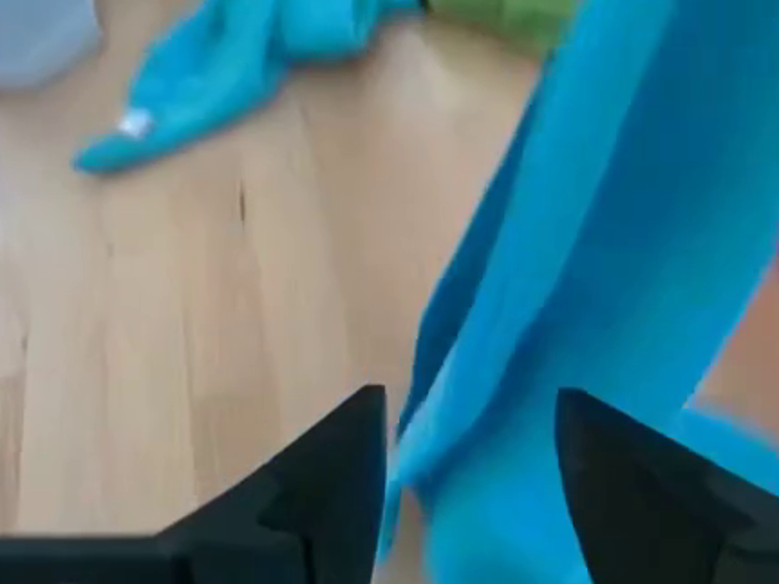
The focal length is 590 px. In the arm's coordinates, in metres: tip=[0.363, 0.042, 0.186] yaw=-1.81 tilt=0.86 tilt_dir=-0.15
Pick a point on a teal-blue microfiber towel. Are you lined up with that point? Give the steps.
Teal-blue microfiber towel: at (217, 64)
Spot straight below the gripper: (491, 540)
Offset right in the picture ~ -0.185 m
Offset up in the picture ~ 0.323 m
Picture right, in the arm's axes = (cos(yaw), sin(yaw)) = (cos(-1.81), sin(-1.81)) = (-0.237, -0.972)
Picture up, in the arm's axes = (-sin(yaw), cos(yaw)) = (0.972, -0.237)
Move = offset right * picture right + offset up * picture up = -0.185 * (-0.237, -0.972) + 0.323 * (0.972, -0.237) = (0.358, 0.103) m
Target = tip + move = (0.363, 0.042) + (0.358, 0.103) = (0.721, 0.145) m
Distance to move = sqrt(0.358**2 + 0.103**2) = 0.373 m
Lined up (within 0.02 m)? 0.373 >= 0.02, so no
